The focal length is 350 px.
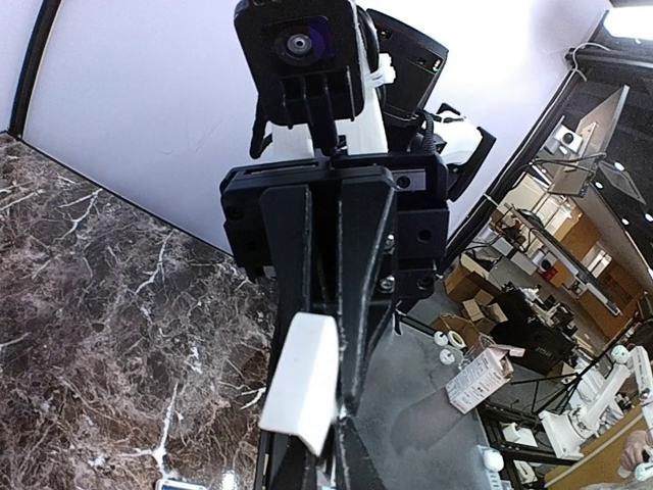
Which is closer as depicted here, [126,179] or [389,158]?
[389,158]

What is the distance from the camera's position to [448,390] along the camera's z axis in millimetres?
674

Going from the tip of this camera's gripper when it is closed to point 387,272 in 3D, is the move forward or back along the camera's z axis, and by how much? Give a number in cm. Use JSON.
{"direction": "forward", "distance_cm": 4.9}

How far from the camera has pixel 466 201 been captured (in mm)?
681

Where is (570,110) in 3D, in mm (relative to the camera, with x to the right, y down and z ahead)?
(528, -282, 561)

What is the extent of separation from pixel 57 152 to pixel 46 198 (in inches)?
9.24

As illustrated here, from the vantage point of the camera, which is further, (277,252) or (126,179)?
(126,179)

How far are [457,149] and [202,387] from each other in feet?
1.388

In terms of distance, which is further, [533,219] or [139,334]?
[533,219]

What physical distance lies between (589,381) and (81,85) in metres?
4.592

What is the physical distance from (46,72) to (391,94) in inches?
31.01

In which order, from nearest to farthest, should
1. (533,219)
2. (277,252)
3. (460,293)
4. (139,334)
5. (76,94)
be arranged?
(277,252) → (139,334) → (76,94) → (533,219) → (460,293)

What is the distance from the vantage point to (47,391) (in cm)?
27.2

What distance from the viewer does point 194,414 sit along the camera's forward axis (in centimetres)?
36.5

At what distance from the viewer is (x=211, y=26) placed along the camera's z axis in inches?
20.77

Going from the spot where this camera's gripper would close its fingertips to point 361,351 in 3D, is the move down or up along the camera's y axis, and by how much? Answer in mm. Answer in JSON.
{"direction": "up", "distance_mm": 24}

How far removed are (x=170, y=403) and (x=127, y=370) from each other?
6.7cm

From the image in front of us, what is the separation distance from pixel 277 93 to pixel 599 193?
6.553 m

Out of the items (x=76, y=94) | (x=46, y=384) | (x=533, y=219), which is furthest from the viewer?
(x=533, y=219)

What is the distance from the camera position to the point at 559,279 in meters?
4.205

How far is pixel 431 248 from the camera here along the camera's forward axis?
0.520 feet

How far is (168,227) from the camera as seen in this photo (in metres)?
0.626

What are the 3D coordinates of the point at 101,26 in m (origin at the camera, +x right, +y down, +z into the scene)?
(-0.433, -0.440, 0.510)

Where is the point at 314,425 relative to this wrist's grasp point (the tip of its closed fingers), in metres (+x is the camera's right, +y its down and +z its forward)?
(-0.003, -0.014, -0.020)

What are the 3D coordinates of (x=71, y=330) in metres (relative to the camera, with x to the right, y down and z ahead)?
(-0.303, 0.103, 0.349)

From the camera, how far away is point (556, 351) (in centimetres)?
308.2

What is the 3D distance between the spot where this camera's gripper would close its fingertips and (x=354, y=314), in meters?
0.036
